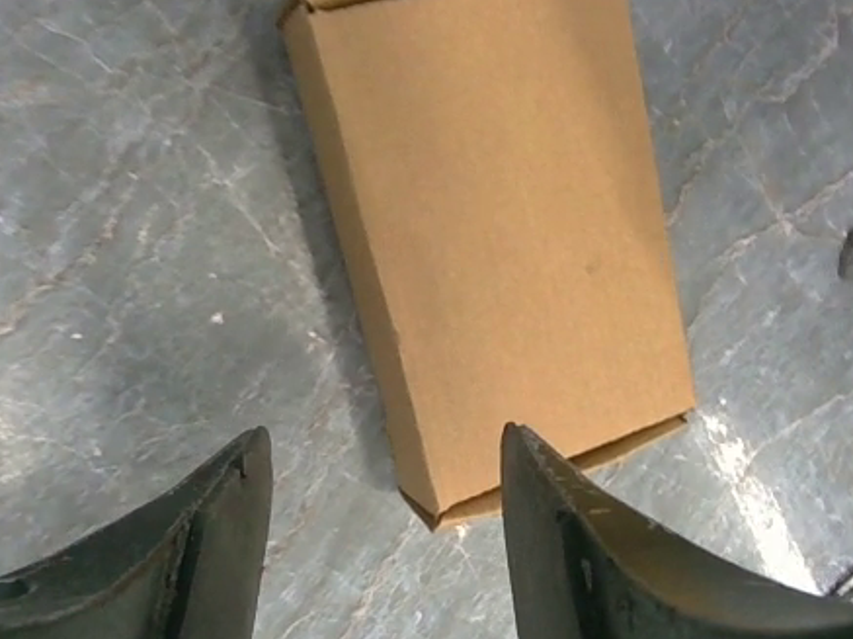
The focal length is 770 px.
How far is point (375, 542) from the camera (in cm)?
22.1
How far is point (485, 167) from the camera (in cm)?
18.2
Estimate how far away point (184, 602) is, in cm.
8.8
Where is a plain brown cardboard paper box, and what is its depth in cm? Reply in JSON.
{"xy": [471, 90], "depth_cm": 17.8}
